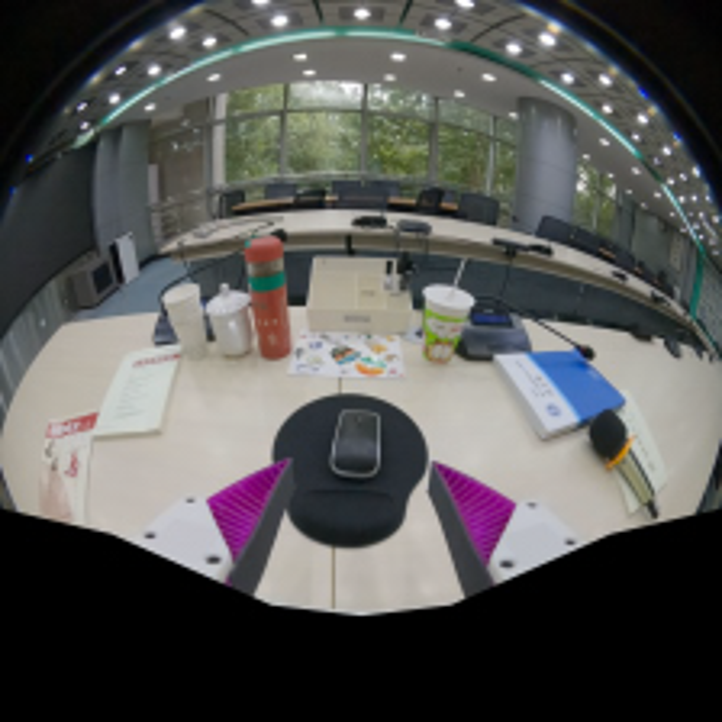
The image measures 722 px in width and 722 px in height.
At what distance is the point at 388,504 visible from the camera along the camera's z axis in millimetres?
300

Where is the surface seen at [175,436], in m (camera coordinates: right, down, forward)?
(-0.291, 0.120, 0.360)

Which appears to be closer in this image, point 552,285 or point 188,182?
point 552,285

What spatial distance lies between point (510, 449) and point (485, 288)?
1854mm

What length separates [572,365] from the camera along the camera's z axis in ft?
1.637

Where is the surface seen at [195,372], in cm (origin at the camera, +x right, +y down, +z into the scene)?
(-32.6, 2.4, 48.4)

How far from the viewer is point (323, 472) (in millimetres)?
338

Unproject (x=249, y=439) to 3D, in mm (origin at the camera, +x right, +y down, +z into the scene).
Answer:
(-161, 115, 374)

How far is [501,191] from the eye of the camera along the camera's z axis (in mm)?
4257

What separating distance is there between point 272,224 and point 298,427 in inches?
67.39

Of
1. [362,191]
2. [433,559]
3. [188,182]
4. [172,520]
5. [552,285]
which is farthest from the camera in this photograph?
[188,182]

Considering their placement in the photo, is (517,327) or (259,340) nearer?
(259,340)

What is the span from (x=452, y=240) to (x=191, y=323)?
1489 millimetres

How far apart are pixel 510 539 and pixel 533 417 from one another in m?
0.409

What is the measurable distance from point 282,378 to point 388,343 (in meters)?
0.229

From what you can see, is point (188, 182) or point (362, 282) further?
point (188, 182)

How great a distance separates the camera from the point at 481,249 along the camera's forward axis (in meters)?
1.522

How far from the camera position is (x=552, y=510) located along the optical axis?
0.278m

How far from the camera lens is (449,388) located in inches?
18.88

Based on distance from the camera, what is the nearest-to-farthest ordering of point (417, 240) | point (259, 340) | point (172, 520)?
point (172, 520), point (259, 340), point (417, 240)

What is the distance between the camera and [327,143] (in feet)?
12.251

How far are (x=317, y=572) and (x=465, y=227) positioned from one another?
223.5cm

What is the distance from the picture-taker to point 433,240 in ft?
4.948
